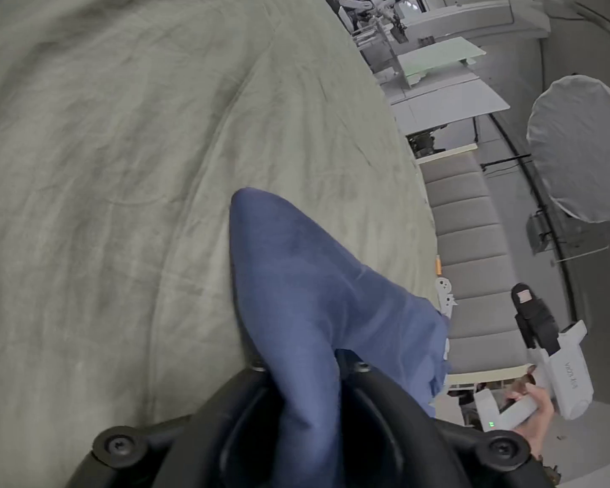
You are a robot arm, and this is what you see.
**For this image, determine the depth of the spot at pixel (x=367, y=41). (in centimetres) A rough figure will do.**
About 311 cm

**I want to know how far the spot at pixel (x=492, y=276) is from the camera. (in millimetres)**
About 819 mm

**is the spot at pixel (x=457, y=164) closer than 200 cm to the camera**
Yes

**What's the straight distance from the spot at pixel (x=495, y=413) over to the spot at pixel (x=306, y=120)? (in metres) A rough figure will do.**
About 0.45 m

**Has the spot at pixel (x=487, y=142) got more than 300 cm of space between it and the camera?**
Yes

